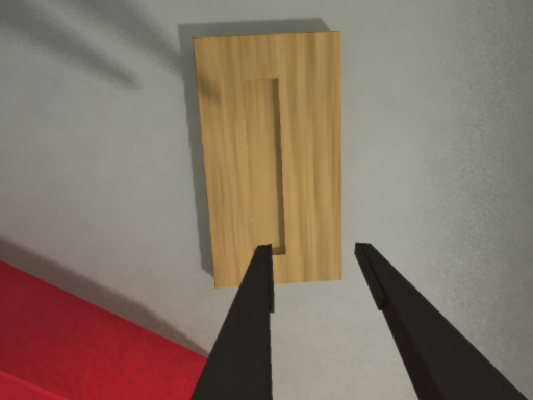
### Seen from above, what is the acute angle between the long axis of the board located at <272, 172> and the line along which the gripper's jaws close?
88 degrees

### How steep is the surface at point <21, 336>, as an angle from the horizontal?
90 degrees

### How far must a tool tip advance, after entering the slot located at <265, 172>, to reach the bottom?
0.004 metres

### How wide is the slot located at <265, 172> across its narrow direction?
0.018 metres

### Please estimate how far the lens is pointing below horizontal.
78 degrees

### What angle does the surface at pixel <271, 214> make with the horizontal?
0 degrees

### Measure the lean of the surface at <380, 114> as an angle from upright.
90 degrees

